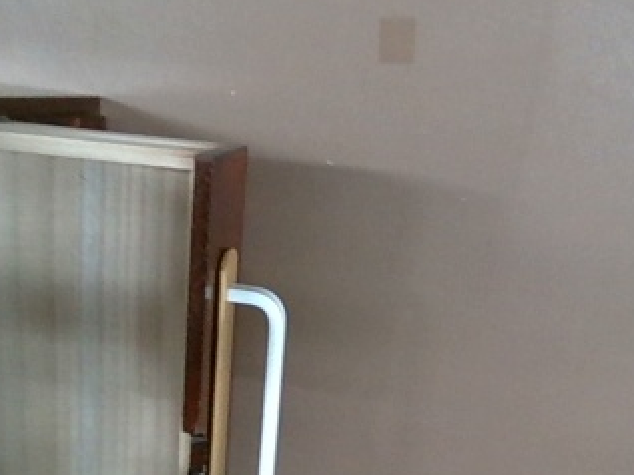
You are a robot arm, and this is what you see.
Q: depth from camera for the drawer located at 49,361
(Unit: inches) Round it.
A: 18 in, roughly.
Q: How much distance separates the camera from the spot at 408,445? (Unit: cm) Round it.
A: Somewhere near 58 cm.
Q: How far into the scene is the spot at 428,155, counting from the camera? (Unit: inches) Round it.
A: Roughly 21 in.
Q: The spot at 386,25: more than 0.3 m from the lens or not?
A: Yes
